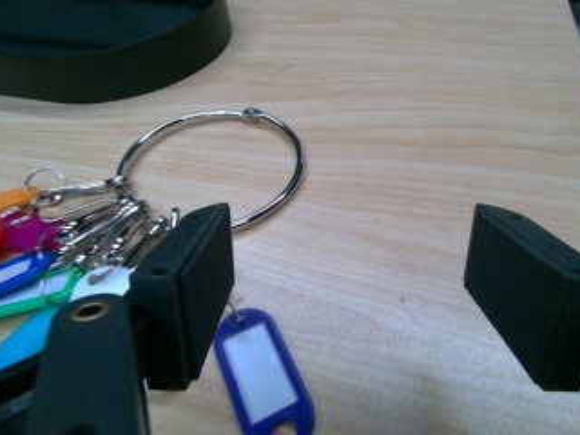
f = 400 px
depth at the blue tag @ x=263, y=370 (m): 0.123
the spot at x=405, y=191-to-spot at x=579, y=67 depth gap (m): 0.048
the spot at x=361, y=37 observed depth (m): 0.266
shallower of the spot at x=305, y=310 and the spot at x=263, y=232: spot at x=305, y=310
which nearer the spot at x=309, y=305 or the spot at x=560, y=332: spot at x=560, y=332
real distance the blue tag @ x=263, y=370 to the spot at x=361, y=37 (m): 0.231
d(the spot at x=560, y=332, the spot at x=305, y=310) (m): 0.085
